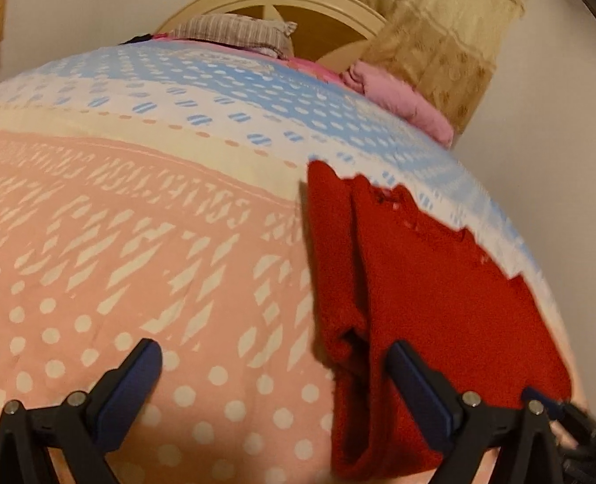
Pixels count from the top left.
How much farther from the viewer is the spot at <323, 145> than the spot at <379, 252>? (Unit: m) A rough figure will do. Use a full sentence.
Taking the spot at <379, 252> as the reference, the spot at <323, 145> is farther away by 0.18 meters.
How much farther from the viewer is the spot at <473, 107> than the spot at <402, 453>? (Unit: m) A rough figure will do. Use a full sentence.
Taking the spot at <402, 453> as the reference, the spot at <473, 107> is farther away by 1.31 meters.
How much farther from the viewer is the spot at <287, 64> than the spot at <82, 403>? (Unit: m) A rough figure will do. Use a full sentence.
Taking the spot at <82, 403> as the reference, the spot at <287, 64> is farther away by 0.95 meters.
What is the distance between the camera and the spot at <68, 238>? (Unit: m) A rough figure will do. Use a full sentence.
The spot at <68, 238> appears at a camera distance of 0.12 meters.
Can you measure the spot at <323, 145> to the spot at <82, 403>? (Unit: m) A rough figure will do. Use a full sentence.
In the real scene, the spot at <323, 145> and the spot at <82, 403> are separated by 0.36 meters, point to point.
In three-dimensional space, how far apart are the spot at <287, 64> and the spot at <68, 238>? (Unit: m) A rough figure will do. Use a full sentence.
Going straight from the spot at <287, 64> to the spot at <68, 238> covers 1.18 meters.
